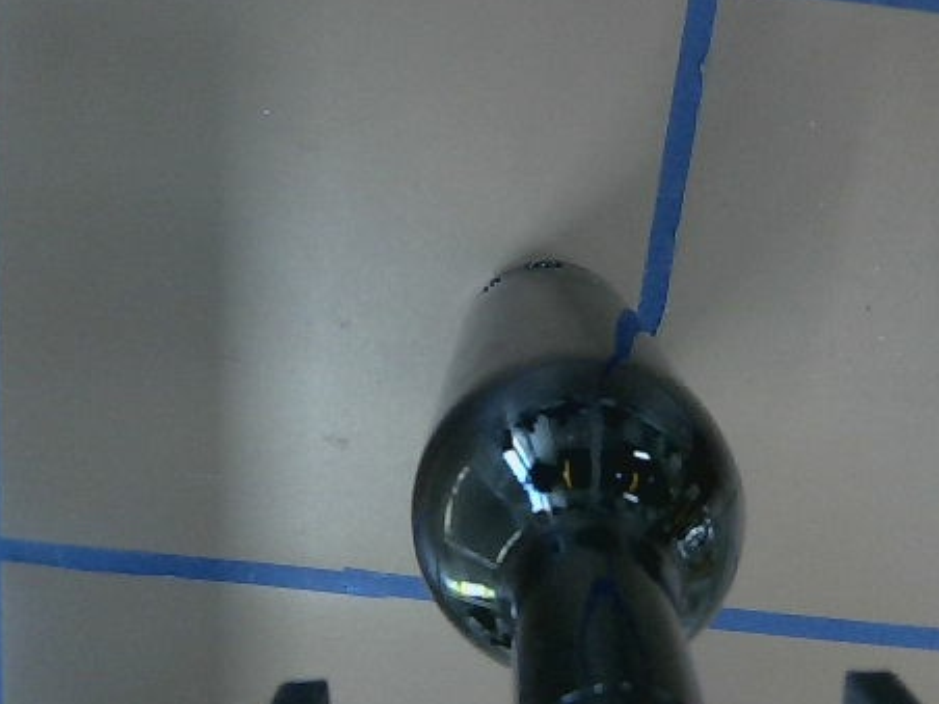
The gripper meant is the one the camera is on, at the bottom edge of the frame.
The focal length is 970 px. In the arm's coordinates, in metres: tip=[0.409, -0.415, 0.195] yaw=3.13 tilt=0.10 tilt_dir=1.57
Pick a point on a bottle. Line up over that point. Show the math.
Bottle: at (580, 480)
Where the gripper would land: (543, 392)
Error right in the image: about 0.002 m
Error up in the image: about 0.028 m (measured in the arm's xy plane; from this camera angle, the point appears below the landing spot)
Image right, in the arm's axes = (cos(yaw), sin(yaw)) = (cos(3.13), sin(3.13)) = (-1.000, 0.012)
Image up, in the arm's axes = (-sin(yaw), cos(yaw)) = (-0.012, -1.000)
Move = error right * image right + error up * image up = 0.002 * (-1.000, 0.012) + 0.028 * (-0.012, -1.000) = (-0.002, -0.028) m
Target = tip + move = (0.409, -0.415) + (-0.002, -0.028) = (0.407, -0.443) m
Length of the move = sqrt((-0.002)^2 + (-0.028)^2) = 0.028 m
Lined up before moving (within 0.02 m)? 0.028 >= 0.02, so no
